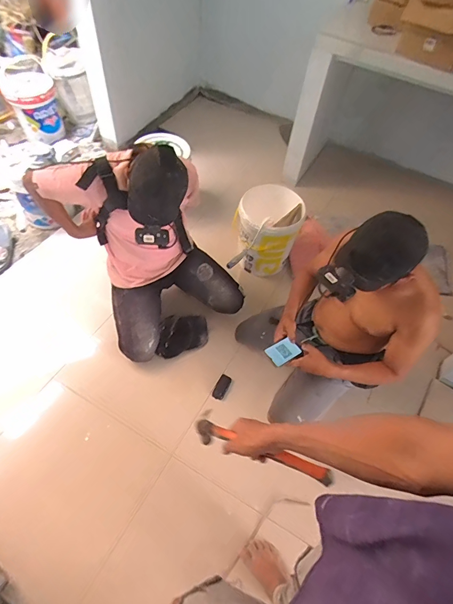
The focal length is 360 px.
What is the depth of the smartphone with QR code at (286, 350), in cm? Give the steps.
Edges: (269, 359), (297, 344)
Physical size ~ 10.4 cm
Size in the image = sqrt((297 - 269)**2 + (359 - 344)**2) = 32 px
Depth = focal length * physical size / size in the image = 360 * 10.4 / 32 = 117.0 cm
